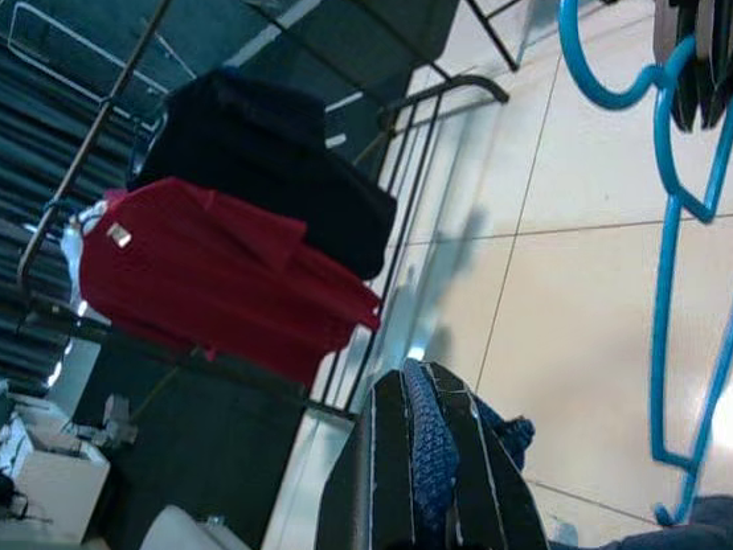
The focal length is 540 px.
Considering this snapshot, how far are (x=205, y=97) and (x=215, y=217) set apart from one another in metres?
0.22

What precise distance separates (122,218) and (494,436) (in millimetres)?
1043

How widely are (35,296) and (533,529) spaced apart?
0.99 meters

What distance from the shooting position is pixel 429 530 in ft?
0.22

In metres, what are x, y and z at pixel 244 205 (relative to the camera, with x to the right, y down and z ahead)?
(-0.238, -0.134, 1.045)

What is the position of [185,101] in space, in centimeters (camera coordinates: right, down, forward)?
(-33.7, -32.4, 100.4)

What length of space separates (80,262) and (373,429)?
3.606 ft

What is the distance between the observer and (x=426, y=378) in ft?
0.32

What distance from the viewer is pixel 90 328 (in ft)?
3.19

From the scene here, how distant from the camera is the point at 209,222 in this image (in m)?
1.03

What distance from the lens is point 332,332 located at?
120.2 centimetres

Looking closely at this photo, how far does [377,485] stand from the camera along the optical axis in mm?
71

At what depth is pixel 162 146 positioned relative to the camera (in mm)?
1027

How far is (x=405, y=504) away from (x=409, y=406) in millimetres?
22

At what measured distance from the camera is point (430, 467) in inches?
2.86

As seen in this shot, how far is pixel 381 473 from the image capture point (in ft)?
0.24

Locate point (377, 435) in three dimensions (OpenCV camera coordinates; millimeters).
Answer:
(2, 24, 80)
